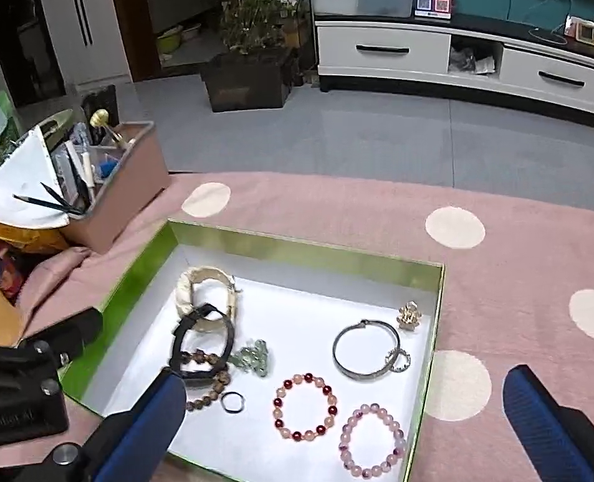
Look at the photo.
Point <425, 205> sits 18.1in from the camera.
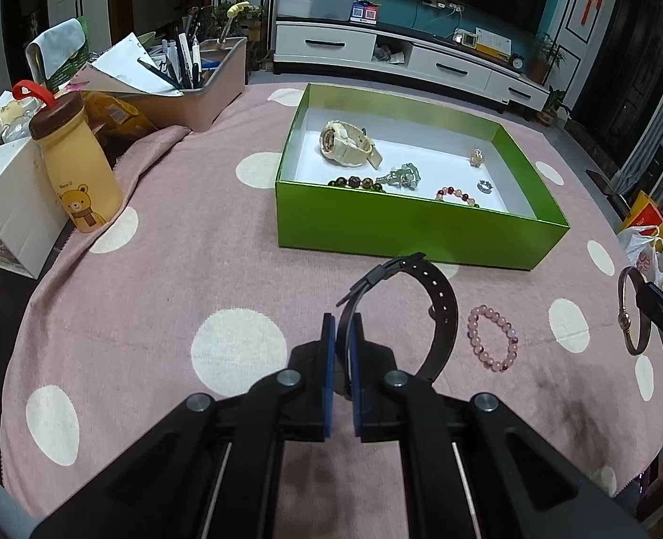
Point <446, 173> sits 13.6in from the camera.
